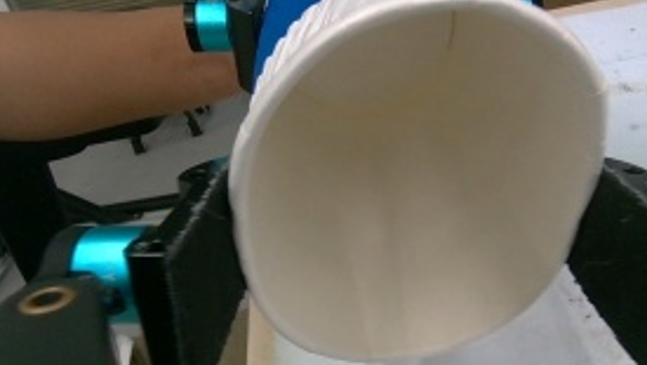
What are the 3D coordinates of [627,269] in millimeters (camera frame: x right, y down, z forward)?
(51, 15, 81)

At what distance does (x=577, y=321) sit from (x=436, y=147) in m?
0.137

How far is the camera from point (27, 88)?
34.7 cm

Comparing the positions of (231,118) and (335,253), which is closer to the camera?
(335,253)

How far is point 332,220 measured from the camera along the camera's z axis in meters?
0.120

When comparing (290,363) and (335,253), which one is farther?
(290,363)

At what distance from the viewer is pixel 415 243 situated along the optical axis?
121 mm

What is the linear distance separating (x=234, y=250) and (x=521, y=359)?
162mm

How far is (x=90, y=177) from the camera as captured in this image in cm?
179.9

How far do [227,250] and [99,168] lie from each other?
75.15 inches

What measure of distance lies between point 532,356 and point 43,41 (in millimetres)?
338

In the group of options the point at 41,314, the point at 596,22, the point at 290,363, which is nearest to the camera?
the point at 41,314

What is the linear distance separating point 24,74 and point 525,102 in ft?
1.112

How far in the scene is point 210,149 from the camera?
180.8cm

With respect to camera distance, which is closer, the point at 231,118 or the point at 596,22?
the point at 596,22

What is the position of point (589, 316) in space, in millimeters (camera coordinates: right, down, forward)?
(119, 60, 215)

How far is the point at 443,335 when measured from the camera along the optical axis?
0.117 m

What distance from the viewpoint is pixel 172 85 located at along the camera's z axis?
0.338 meters

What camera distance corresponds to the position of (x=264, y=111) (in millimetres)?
77

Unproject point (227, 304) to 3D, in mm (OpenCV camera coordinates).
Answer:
(-17, 21, 89)

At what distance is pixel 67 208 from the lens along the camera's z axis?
56.13 inches

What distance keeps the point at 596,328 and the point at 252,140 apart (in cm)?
19.5

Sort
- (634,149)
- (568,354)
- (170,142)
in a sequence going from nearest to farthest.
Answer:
(568,354) → (634,149) → (170,142)
